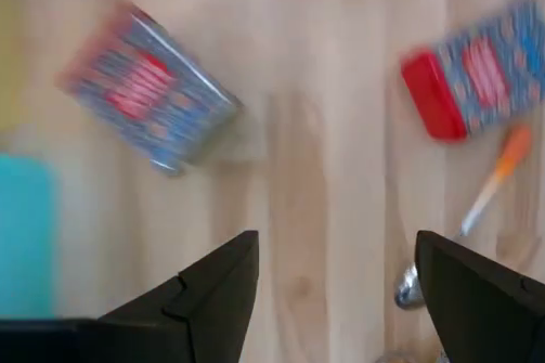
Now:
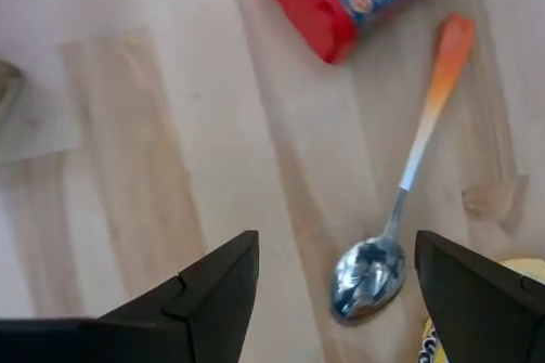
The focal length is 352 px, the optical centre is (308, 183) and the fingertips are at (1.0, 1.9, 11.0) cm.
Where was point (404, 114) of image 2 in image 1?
[473, 182]
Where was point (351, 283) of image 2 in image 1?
[411, 284]
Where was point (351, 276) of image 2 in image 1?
[413, 280]
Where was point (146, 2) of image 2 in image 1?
[326, 77]
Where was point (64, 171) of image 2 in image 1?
[251, 172]
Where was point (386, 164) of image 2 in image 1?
[453, 211]
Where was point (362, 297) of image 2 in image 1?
[418, 293]
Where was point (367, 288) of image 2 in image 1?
[419, 289]
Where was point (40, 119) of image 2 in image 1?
[245, 136]
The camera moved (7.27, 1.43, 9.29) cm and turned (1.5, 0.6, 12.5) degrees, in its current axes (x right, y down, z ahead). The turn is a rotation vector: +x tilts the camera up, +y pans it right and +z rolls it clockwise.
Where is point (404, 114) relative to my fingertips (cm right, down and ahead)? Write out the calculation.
Same point in image 1: (473, 182)
Lens distortion: small
Without the rotation = (473, 182) rotated by (-1.5, -0.6, -12.5) degrees = (465, 156)
Disparity in x = 465 − 404 = 61 px
Pixels from centre = 465 − 308 = 157 px
Depth = (focal length × move right − pixels from centre × move ahead) ÷ disparity = (352 × 7.27 − 157 × 9.29) ÷ 61 = (2559.04 − 1458.53) ÷ 61 = 1100.51 ÷ 61 = 18.0 cm
Right of the camera = (x − centre x) × depth ÷ focal length = (404 − 308) × 18.0 ÷ 352 = 4.9 cm
Down from the camera = (y − centre y) × depth ÷ focal length = (114 − 183) × 18.0 ÷ 352 = -3.5 cm
Offset = (right, down, depth) − fingertips = (4.9, -3.5, 18.0) − (1.0, 1.9, 11.0) = (3.9, -5.4, 7.0) cm
If I closed now, would that point be between the fingertips? no
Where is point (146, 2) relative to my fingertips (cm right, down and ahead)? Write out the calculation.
Same point in image 1: (326, 77)
Lens distortion: small
Without the rotation = (326, 77) rotated by (-1.5, -0.6, -12.5) degrees = (300, 86)
Disparity in x = 300 − 146 = 154 px
Pixels from centre = 300 − 308 = -8 px
Depth = (focal length × move right − pixels from centre × move ahead) ÷ disparity = (352 × 7.27 − (-8) × 9.29) ÷ 154 = (2559.04 − (-74.32)) ÷ 154 = 2633.36 ÷ 154 = 17.1 cm
Right of the camera ≈ -8.0 cm
Down from the camera ≈ -8.9 cm
Offset = (right, down, depth) − fingertips = (-8.0, -8.9, 17.1) − (1.0, 1.9, 11.0) = (-9.0, -10.8, 6.1) cm
If I closed now, would that point be between the fingertips? no
